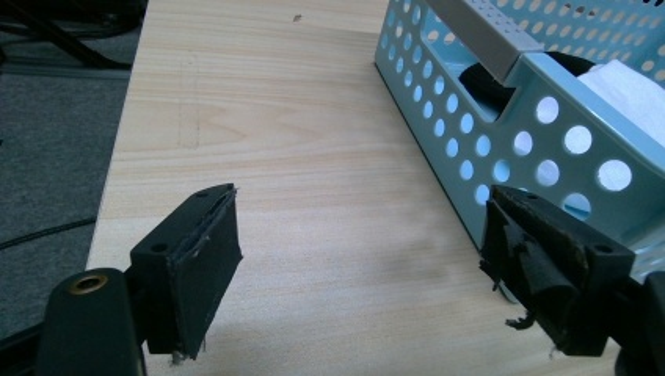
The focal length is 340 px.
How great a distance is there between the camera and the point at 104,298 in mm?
57

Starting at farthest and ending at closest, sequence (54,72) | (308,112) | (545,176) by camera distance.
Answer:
(54,72), (308,112), (545,176)

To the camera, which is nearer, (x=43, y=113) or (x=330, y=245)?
(x=330, y=245)

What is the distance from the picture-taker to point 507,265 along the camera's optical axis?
0.286 ft

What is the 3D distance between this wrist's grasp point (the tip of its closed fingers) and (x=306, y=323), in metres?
0.049

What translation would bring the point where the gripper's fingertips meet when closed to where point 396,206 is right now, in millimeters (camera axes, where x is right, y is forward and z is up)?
(23, 60, -2)

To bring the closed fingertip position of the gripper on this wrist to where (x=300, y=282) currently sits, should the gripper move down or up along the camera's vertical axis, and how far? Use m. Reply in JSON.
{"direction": "down", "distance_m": 0.030}

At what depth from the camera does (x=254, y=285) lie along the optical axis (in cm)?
13.2

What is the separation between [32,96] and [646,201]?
56.35 inches

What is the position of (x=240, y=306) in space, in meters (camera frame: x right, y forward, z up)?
(-0.034, 0.126, -0.044)

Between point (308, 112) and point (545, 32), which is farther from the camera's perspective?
point (545, 32)

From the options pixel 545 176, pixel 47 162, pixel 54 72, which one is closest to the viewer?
pixel 545 176

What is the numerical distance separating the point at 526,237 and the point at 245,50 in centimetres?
21.8

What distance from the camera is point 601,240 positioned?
0.067 m

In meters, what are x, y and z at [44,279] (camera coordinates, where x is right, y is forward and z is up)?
(-0.626, 0.734, -0.199)

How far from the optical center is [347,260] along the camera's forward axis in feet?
0.483

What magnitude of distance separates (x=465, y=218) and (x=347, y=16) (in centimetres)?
22.9

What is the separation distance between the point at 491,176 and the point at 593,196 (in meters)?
0.046

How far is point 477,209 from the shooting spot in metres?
0.161

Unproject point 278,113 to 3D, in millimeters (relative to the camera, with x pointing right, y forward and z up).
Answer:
(-32, 201, 44)

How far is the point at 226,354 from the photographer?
0.115 metres

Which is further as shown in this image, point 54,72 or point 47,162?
point 54,72

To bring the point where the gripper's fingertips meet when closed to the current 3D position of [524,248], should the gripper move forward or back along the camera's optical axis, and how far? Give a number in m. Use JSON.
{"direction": "back", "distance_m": 0.034}

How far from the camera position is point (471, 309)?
14.4 cm

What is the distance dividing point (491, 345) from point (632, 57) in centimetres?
33.6

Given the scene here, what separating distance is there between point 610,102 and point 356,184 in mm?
169

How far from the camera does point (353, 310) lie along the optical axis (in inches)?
5.24
